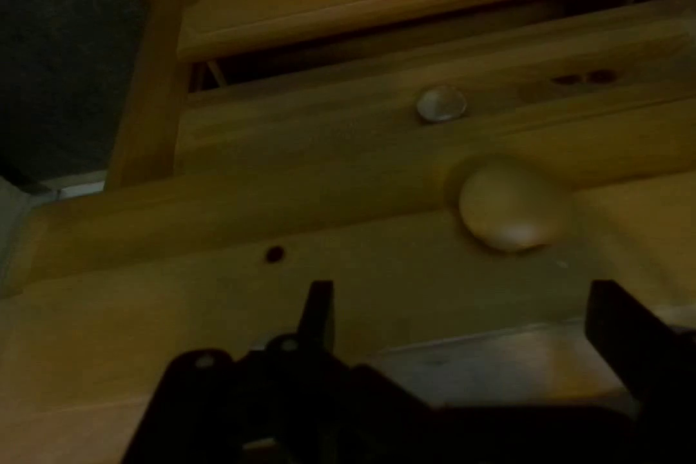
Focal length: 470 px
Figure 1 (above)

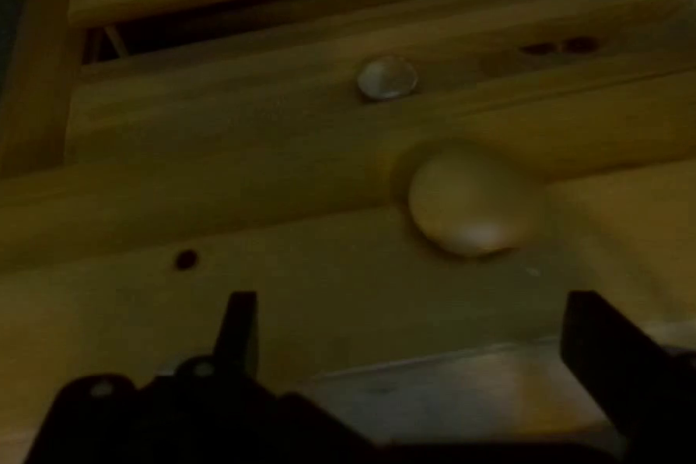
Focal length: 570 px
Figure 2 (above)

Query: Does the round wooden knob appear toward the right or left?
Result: right
